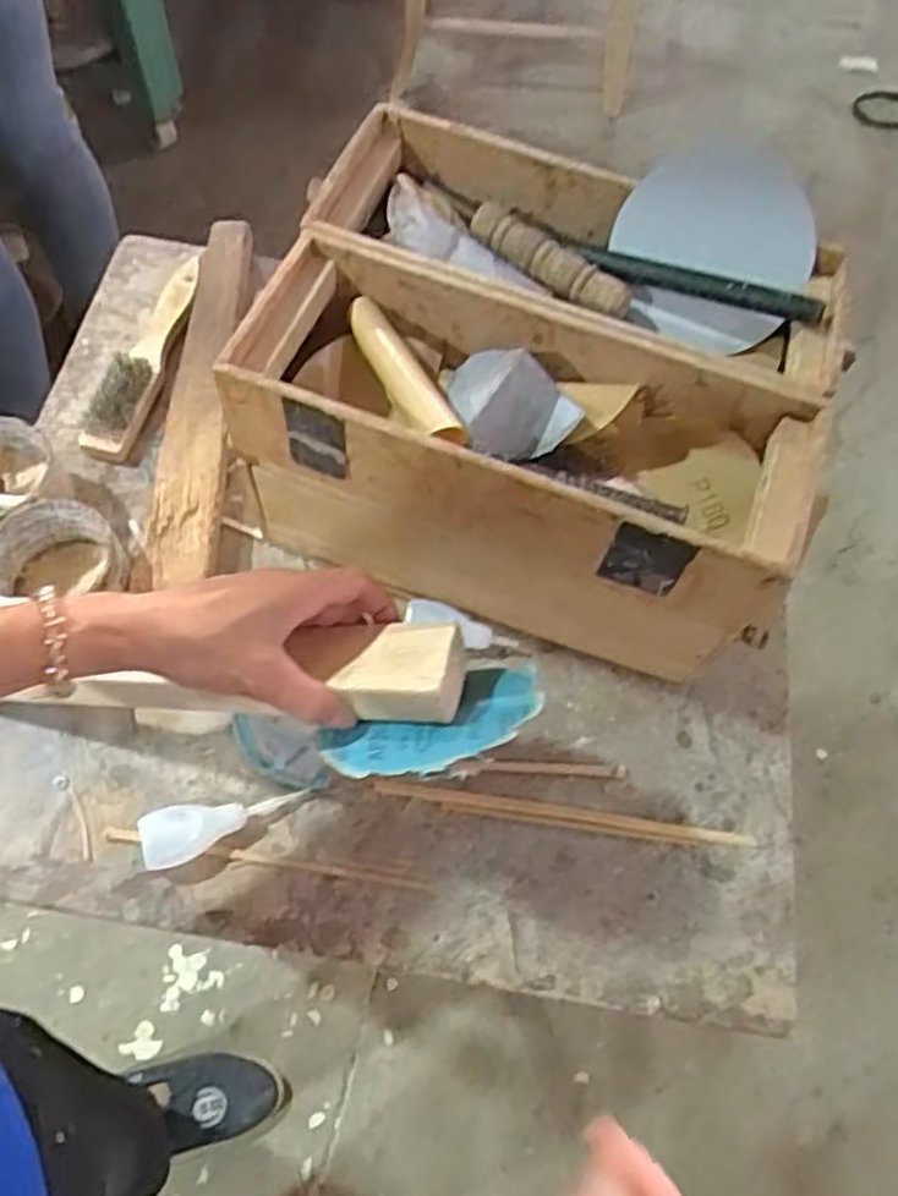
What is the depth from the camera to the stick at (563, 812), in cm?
52.5
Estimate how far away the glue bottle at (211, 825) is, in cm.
50.1
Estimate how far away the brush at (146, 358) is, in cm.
63.8
